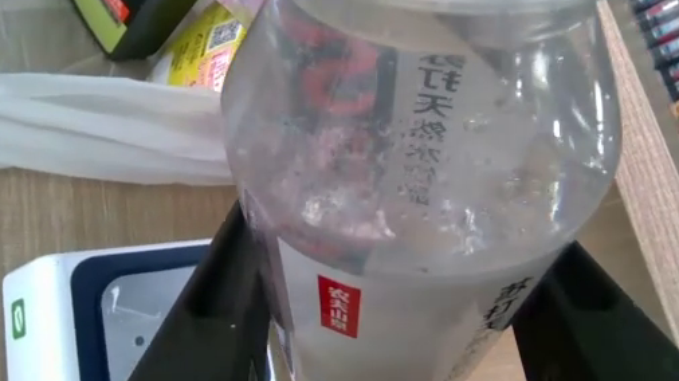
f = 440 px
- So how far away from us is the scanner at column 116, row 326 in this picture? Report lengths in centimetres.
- 20.5 centimetres
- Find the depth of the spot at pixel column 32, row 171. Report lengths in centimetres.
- 24.6 centimetres
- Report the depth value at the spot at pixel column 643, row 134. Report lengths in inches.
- 8.2 inches
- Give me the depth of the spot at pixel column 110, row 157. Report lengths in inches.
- 10.1 inches
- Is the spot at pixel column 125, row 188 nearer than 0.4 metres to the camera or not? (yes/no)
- yes
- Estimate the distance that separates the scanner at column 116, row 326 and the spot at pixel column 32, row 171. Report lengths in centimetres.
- 10.9 centimetres
